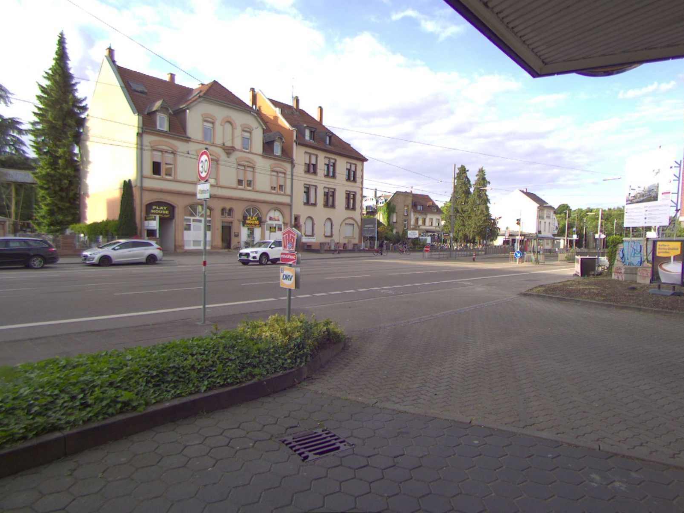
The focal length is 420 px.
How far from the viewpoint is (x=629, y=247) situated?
67.7ft

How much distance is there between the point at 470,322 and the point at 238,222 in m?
33.8

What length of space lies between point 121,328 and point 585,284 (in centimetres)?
1338

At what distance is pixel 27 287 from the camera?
1239 centimetres

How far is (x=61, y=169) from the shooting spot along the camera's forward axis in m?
39.1

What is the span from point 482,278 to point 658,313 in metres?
10.5

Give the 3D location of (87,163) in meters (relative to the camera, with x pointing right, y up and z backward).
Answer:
(-23.27, 8.21, -38.73)

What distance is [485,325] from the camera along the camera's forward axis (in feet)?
27.8

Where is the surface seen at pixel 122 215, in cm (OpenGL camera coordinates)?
(-1644, 296, -3159)

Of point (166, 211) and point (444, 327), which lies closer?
point (444, 327)

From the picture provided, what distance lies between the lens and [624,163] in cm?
1905

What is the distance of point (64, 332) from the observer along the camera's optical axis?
7.14 meters

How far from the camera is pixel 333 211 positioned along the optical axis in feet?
164

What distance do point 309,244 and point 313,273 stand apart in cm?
2822

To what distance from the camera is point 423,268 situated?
23826 millimetres

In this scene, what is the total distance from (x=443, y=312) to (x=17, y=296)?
35.3ft

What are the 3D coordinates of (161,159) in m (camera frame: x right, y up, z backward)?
(-14.53, 7.50, -34.08)

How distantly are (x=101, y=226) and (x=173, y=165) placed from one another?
287 inches

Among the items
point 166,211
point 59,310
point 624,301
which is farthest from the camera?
point 166,211

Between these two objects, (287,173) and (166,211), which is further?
(287,173)

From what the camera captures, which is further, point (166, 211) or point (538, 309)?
point (166, 211)

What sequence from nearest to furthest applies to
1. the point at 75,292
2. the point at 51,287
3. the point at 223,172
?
the point at 75,292
the point at 51,287
the point at 223,172

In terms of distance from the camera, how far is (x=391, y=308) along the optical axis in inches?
424
